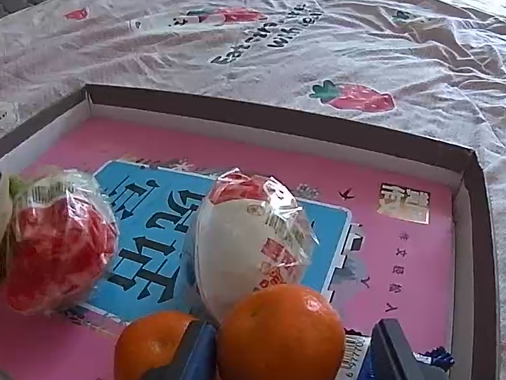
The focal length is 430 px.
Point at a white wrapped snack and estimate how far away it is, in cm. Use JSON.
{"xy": [257, 242], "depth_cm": 15.3}
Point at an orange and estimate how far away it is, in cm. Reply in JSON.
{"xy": [279, 346], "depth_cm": 10.0}
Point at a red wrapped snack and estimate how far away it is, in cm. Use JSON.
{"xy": [59, 249], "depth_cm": 15.0}
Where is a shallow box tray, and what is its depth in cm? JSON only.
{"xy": [273, 115], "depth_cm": 28.2}
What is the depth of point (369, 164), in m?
0.27
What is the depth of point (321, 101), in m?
0.36
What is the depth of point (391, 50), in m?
0.47
